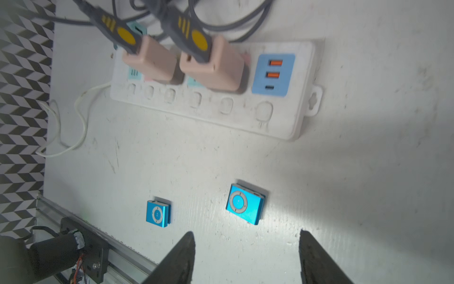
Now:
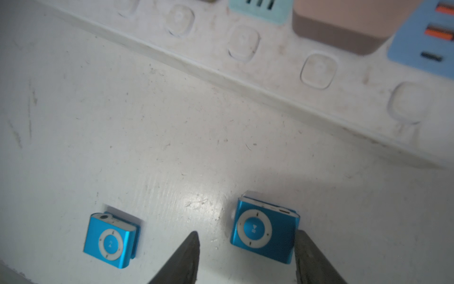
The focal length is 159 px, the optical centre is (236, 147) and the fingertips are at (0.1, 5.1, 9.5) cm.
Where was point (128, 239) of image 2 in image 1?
[165, 211]
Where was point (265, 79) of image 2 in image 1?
[205, 115]
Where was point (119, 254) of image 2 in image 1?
[161, 219]
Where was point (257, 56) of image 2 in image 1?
[201, 105]
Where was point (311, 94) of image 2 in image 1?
[224, 117]
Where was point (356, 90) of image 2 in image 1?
[241, 111]
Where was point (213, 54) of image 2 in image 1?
[184, 108]
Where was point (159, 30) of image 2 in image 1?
[162, 102]
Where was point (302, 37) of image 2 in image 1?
[217, 91]
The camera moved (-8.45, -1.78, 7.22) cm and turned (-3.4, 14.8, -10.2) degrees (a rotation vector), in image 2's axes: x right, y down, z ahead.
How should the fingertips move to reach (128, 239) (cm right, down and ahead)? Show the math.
Same point in image 1: (165, 211)
Lens distortion: small
Without the rotation = (165, 211) rotated by (3.4, -14.8, 10.2) degrees = (98, 191)
Shift in y = 191 - 239 = -48 px
Pixels from centre = 191 - 147 = 44 px
Depth = (focal length * move down - pixels from centre * move ahead) / shift = (159 * (-1.78) - 44 * 7.22) / (-48) = (-283.02 - 317.68) / (-48) = -600.7 / (-48) = 12.5 cm
Right of the camera: about -8.6 cm
Down from the camera: about 6.8 cm
From the fingertips = (right, down, depth) - fingertips = (-8.6, 6.8, 12.5) - (0.1, 5.1, 9.5) = (-8.7, 1.7, 3.0) cm
Between the fingers? no
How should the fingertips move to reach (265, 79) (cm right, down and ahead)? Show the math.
Same point in image 1: (205, 115)
Lens distortion: small
Without the rotation = (205, 115) rotated by (3.4, -14.8, 10.2) degrees = (166, 92)
Shift in x = 166 - 265 = -99 px
Pixels from centre = 166 - 236 = -70 px
Depth = (focal length * move right - pixels from centre * move ahead) / shift = (159 * (-8.45) - (-70) * 7.22) / (-99) = (-1343.55 - (-505.4)) / (-99) = -838.15 / (-99) = 8.5 cm
Right of the camera: about 1.5 cm
Down from the camera: about -3.3 cm
From the fingertips = (right, down, depth) - fingertips = (1.5, -3.3, 8.5) - (0.1, 5.1, 9.5) = (1.4, -8.4, -1.0) cm
Between the fingers? no
